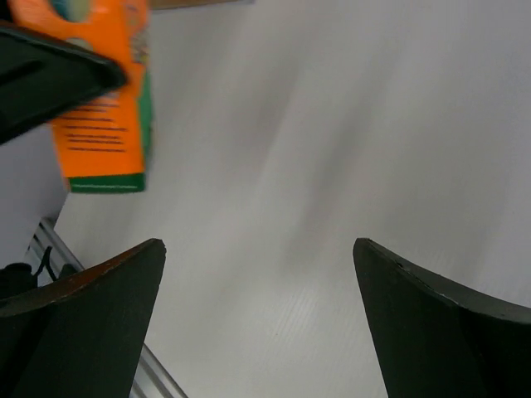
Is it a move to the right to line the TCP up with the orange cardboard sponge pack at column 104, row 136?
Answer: No
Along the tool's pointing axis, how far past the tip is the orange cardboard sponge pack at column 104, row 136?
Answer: ~0.06 m
